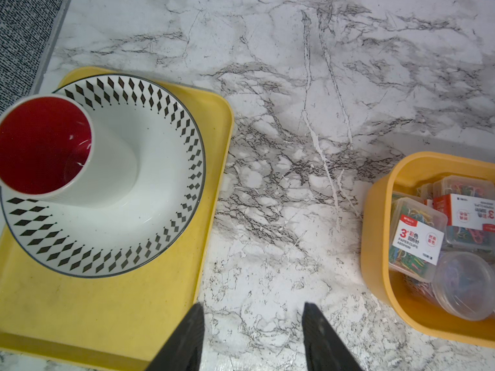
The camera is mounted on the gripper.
Suppose a camera move to centre the yellow tray seen at 101,324 is too large. Which side of centre will the yellow tray seen at 101,324 end up on, left or right?
A. left
B. right
=> B
If the image were mistakenly rotated 180 degrees, which side of centre would the yellow tray seen at 101,324 land on, left or right?
A. left
B. right
=> B
Suppose the image is cut in two down the middle and only the left piece is saved. Is the red-lined cup seen at 58,157 in the saved piece?
A. yes
B. no
=> A
If you guide a person facing the camera toward the red-lined cup seen at 58,157 by clock directions, with 12 straight ahead, is it closer to 9 o'clock or 3 o'clock?
A. 9 o'clock
B. 3 o'clock
=> B
